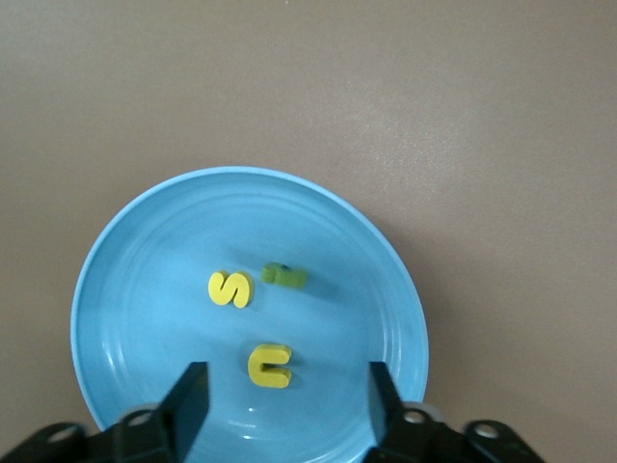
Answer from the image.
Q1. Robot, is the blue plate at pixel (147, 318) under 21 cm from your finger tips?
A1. yes

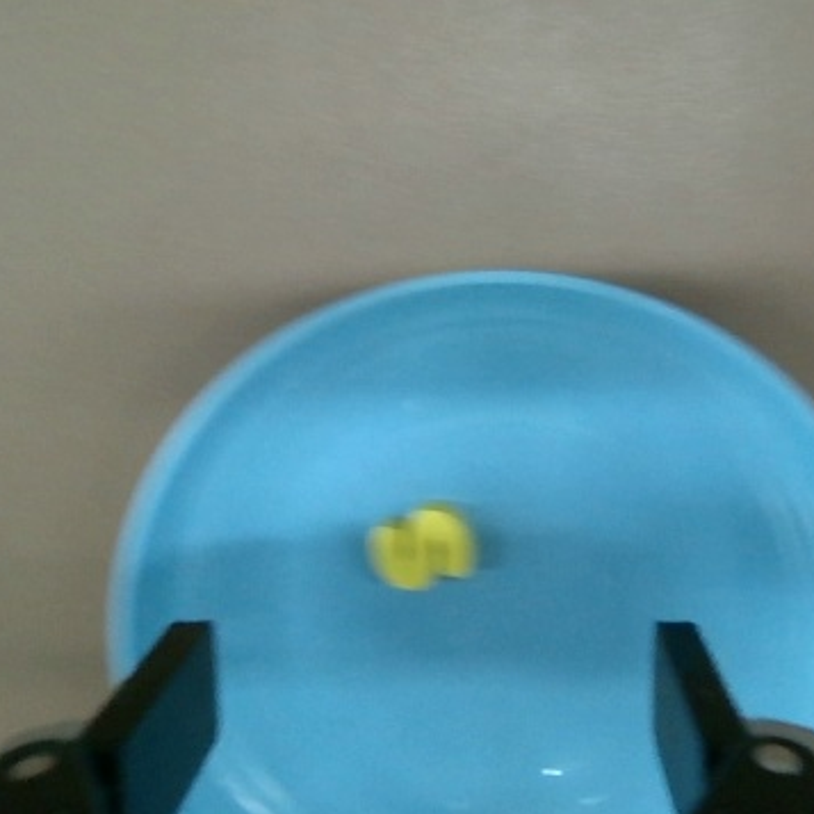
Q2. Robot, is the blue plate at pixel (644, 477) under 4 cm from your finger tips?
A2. no

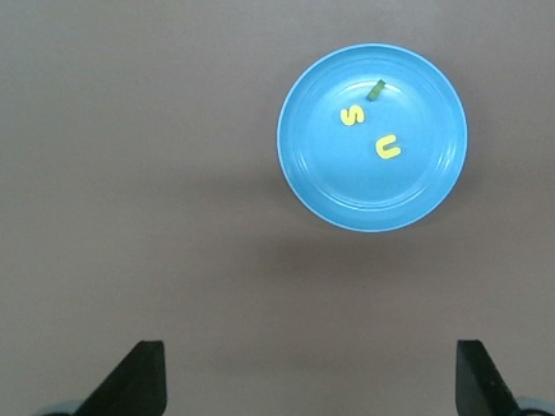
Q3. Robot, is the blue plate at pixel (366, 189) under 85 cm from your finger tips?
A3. yes

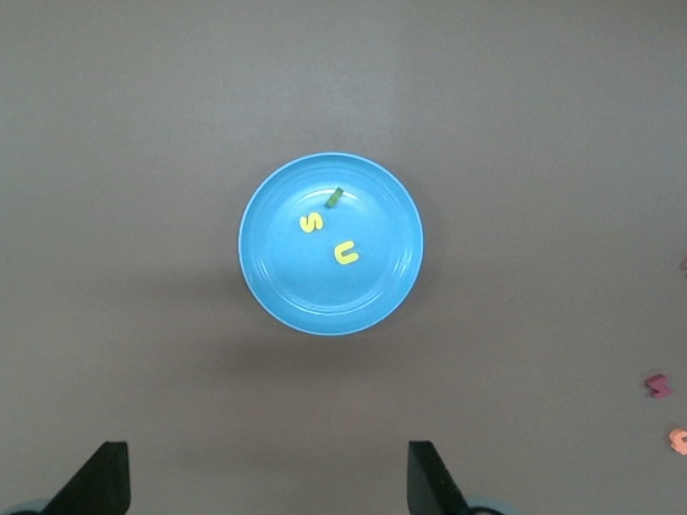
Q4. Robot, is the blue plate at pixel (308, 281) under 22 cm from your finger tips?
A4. no

